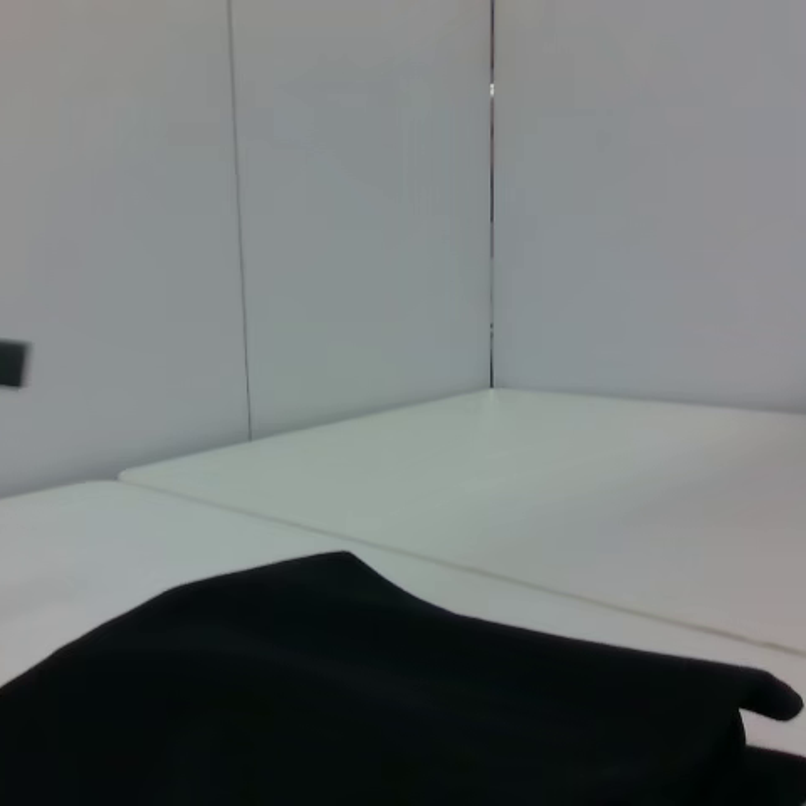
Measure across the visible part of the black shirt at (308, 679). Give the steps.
Physical span ≈ 32.8 cm
Edge pixels: (14, 679), (776, 679)
Span in the image = 776 − 14 = 762 px
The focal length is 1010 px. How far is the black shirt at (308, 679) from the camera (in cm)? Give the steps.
Depth = focal length × physical span / span in the image = 1010 × 32.8 / 762 = 43.5 cm
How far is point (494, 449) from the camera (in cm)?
96.9
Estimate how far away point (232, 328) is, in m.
1.038
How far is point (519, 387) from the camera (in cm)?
128.9
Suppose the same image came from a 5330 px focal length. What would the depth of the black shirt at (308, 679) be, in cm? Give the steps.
Depth = focal length × physical span / span in the image = 5330 × 32.8 / 762 = 229.4 cm
